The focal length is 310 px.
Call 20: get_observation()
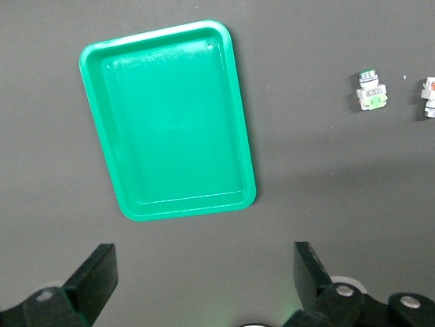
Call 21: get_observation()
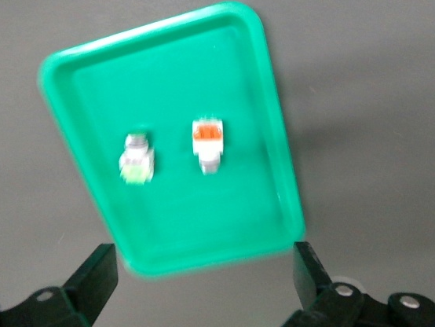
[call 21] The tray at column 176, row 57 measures 26.5 cm across.
